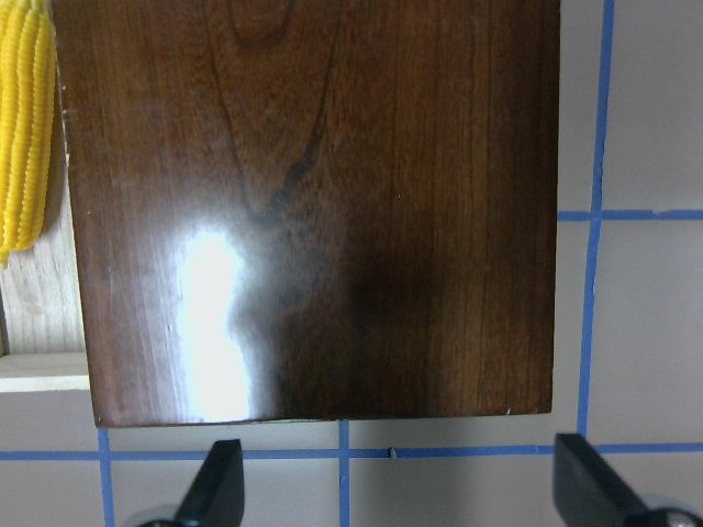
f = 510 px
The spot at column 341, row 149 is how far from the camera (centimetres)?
Approximately 26.9cm

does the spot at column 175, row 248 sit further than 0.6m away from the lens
No

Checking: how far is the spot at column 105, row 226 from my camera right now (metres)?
Approximately 0.272m

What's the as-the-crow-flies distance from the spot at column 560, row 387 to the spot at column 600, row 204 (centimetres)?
Approximately 18.8cm

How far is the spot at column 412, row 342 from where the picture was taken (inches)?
Approximately 11.2in

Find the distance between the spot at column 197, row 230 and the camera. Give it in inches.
Approximately 10.8in

